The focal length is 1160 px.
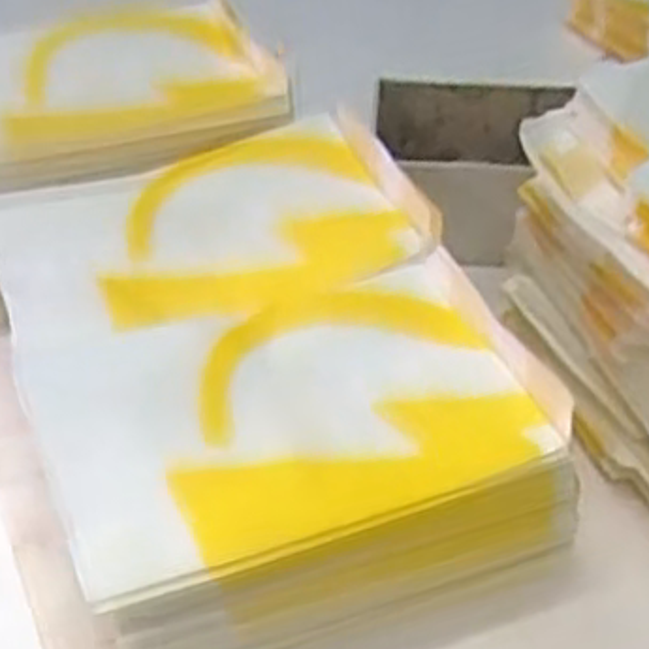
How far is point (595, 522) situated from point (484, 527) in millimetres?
81

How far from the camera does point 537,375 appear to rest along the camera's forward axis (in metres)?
0.431

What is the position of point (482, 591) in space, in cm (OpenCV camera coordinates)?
(6.2, 10.5, 45.1)

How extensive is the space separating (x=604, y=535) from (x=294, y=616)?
5.65 inches

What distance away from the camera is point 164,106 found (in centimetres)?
56.4

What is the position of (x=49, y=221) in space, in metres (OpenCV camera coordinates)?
(-0.125, -0.047, 0.521)

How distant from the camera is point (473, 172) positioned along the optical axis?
580 mm

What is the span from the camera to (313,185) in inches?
20.71

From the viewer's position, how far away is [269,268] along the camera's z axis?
48.7cm

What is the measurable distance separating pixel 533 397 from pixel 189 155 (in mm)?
218

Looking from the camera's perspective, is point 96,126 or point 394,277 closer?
point 394,277

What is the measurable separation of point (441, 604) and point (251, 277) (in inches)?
6.02

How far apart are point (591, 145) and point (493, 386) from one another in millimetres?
121

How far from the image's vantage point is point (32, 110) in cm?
56.4

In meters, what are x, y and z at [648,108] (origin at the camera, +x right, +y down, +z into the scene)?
(0.130, -0.086, 0.479)

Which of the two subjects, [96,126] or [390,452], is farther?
[96,126]

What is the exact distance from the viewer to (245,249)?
0.502 meters

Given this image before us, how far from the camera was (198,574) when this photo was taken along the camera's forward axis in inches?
14.53

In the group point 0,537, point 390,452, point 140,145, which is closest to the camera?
point 390,452

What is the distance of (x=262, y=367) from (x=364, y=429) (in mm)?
51

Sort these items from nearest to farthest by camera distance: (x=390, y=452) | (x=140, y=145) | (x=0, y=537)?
(x=390, y=452) → (x=0, y=537) → (x=140, y=145)

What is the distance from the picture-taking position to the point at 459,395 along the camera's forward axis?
433 mm
